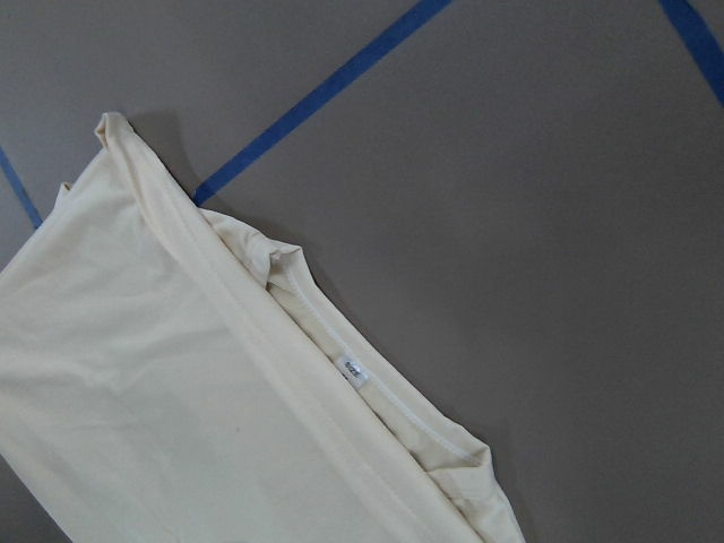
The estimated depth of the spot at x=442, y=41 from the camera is 25.2 centimeters.
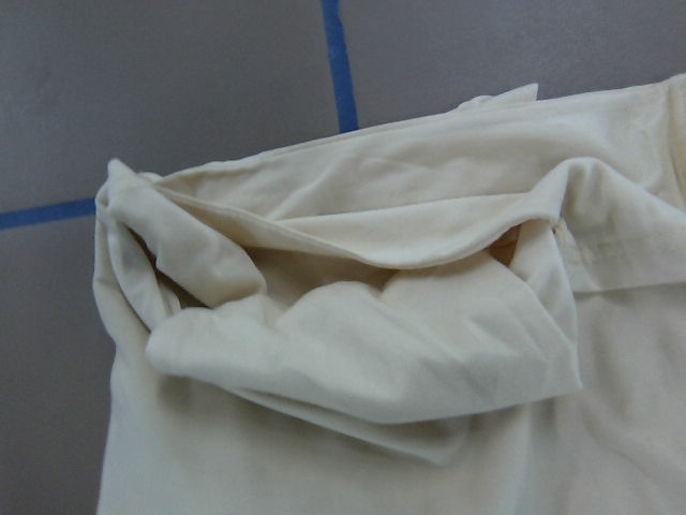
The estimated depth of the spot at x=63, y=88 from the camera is 28.4 centimeters.
